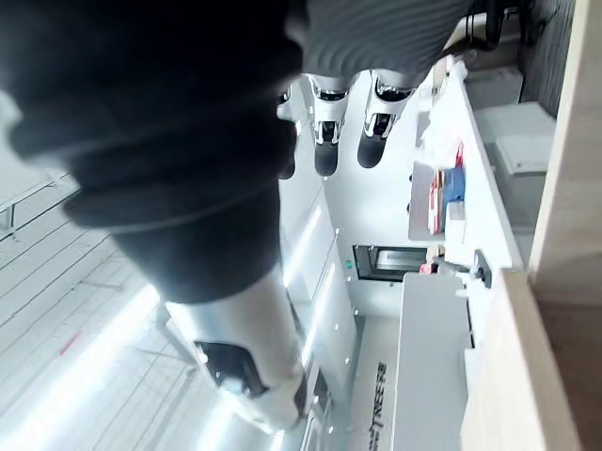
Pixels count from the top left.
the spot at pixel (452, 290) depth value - 1.4 meters
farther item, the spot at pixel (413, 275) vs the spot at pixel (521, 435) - The spot at pixel (413, 275)
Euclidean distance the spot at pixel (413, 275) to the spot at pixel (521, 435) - 1.4 meters
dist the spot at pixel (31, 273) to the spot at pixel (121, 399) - 1.2 meters
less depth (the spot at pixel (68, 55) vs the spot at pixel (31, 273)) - The spot at pixel (68, 55)
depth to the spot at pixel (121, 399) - 2.2 meters
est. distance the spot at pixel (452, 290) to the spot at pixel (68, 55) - 1.6 meters
